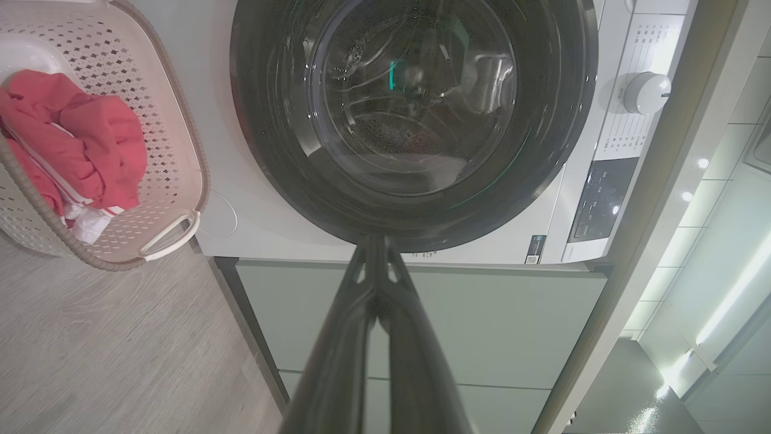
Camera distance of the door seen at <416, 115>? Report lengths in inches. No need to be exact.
Somewhere near 19 inches.

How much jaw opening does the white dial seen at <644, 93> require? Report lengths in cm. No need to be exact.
6 centimeters, roughly.

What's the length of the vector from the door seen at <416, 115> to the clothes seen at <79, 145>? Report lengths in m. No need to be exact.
roughly 0.45 meters

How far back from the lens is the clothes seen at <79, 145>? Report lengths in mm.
About 325 millimeters.

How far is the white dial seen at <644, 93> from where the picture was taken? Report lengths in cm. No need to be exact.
Maybe 39 centimeters.

